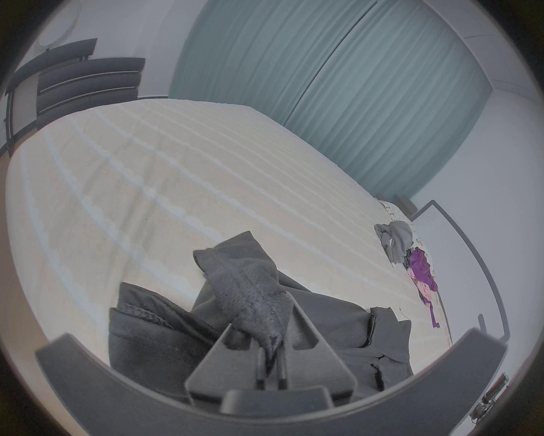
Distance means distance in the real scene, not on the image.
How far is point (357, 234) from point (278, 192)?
0.300 meters

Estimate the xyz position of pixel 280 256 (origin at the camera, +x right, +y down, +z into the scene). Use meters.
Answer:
(0.014, 0.059, 0.223)

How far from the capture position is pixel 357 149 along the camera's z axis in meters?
1.299

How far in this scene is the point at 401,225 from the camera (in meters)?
0.509

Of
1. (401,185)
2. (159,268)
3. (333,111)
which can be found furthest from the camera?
(401,185)

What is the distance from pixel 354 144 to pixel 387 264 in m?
1.321

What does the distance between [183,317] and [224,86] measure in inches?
75.81

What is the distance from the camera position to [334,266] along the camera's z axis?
0.271 metres

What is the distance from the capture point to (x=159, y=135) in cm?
25.2

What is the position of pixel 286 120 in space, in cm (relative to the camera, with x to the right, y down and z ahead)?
(15.2, -99.0, 132.9)

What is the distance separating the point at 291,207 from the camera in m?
0.326

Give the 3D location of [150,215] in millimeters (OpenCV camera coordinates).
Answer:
(-152, -3, 154)

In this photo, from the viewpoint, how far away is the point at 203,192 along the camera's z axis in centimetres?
22.4

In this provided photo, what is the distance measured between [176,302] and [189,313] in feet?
0.086

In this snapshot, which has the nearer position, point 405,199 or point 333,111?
point 333,111

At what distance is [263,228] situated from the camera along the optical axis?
24.4 cm

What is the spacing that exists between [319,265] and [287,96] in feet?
5.176

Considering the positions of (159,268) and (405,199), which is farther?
(405,199)

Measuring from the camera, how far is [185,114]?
0.383 meters

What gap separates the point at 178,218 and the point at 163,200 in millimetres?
38

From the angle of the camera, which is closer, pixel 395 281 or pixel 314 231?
pixel 314 231

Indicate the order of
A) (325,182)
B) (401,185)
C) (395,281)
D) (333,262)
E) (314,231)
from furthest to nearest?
(401,185), (325,182), (395,281), (314,231), (333,262)

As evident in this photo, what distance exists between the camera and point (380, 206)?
109.4cm
